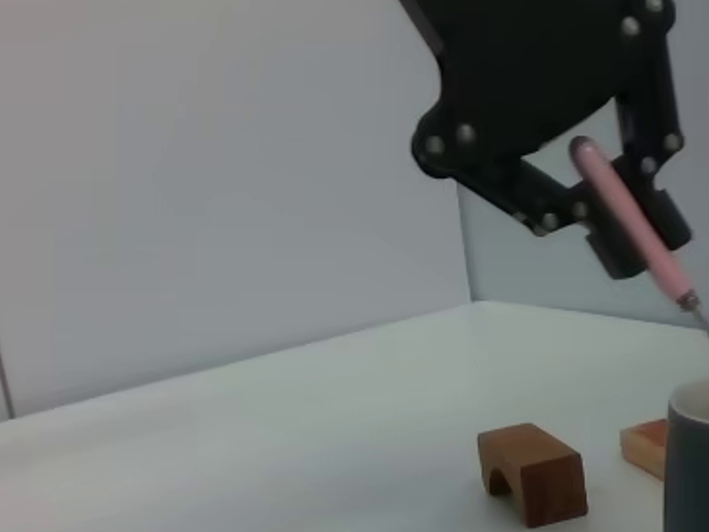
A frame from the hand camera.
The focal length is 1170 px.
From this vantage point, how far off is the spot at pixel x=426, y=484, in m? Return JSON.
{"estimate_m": 0.593}
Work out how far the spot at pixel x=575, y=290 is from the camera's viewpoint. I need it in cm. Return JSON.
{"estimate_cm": 94.5}
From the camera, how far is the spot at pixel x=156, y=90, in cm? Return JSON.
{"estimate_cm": 92.5}
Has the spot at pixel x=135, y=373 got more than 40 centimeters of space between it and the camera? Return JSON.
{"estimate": true}
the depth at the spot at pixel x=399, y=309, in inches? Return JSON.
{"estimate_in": 40.7}
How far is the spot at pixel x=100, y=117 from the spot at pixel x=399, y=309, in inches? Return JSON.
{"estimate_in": 11.8}
